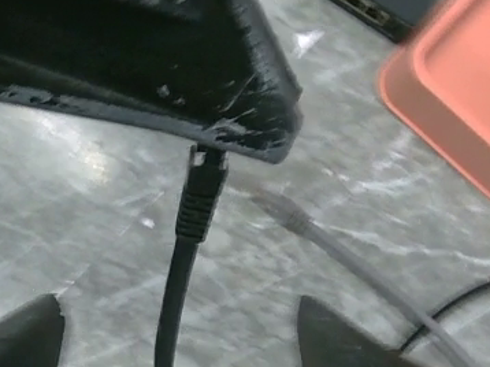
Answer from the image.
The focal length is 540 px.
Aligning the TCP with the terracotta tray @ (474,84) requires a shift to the right.
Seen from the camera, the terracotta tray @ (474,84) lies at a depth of 0.350 m.
